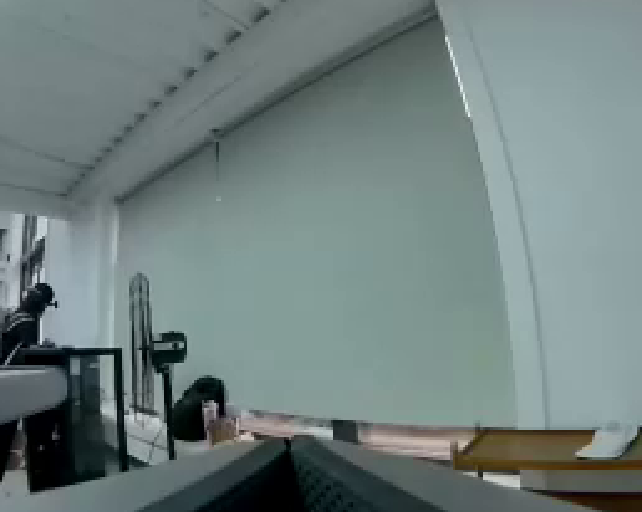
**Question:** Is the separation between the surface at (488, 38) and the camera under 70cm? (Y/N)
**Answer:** N.

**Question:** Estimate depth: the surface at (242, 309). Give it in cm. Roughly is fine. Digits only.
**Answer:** 217

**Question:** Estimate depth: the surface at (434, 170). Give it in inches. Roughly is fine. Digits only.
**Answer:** 62

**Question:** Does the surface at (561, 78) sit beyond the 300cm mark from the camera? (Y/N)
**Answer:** N.

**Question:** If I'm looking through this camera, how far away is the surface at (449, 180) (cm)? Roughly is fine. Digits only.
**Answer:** 152

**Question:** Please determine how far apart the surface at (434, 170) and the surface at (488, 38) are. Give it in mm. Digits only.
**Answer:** 578

